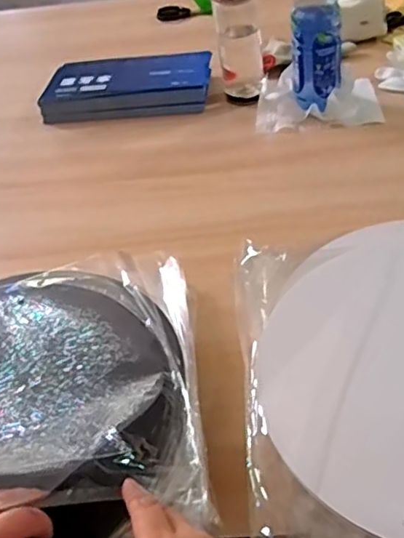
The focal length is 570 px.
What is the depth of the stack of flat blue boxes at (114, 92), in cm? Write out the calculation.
Edges: (39, 96), (210, 83)
True size ≈ 28.0 cm
Apparent size = √((210 - 39)² + (96 - 83)²) = 171 px
Depth = focal length × true size / apparent size = 570 × 28.0 / 171 = 93.3 cm
